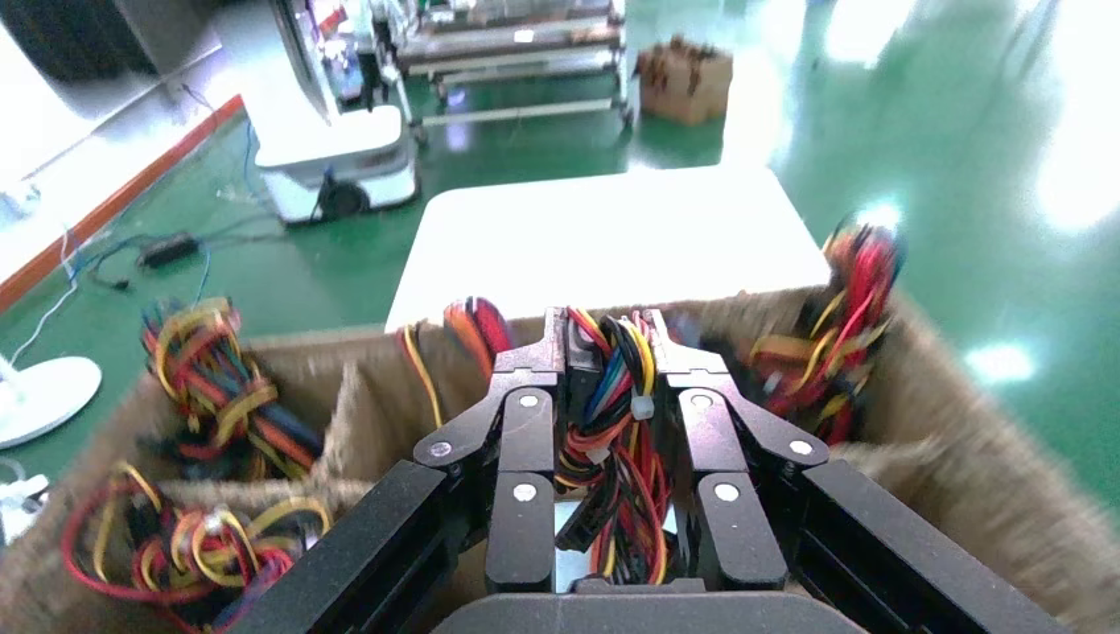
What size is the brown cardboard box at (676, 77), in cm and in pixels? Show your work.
True size ≈ 41.9 cm
Edges: (637, 66), (726, 93)
Size in pixels = √((726 − 637)² + (93 − 66)²) = 93 px
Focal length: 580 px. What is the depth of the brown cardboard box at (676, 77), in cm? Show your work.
Depth = focal length × true size ÷ size in pixels = 580 × 41.9 ÷ 93 = 261.3 cm
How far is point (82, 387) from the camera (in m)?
1.741
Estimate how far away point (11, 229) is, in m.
2.245
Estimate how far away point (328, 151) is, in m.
2.149
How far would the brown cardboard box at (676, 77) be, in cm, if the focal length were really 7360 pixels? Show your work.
Depth = focal length × true size ÷ size in pixels = 7360 × 41.9 ÷ 93 = 3316.0 cm
